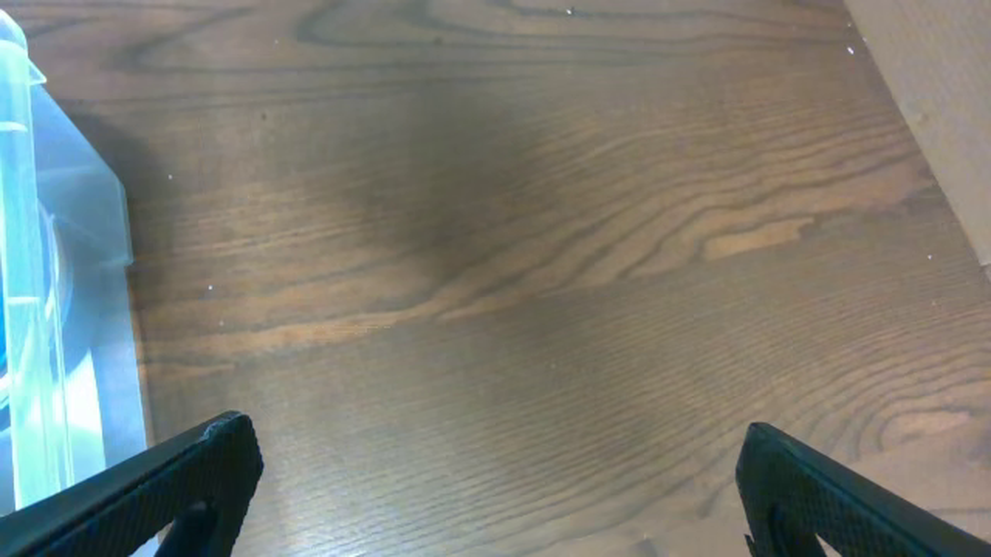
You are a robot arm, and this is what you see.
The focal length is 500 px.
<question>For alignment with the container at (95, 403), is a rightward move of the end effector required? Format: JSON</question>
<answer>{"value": false}</answer>
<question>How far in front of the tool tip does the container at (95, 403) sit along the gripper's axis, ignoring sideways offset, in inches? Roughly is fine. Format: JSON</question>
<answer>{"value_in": 7}</answer>
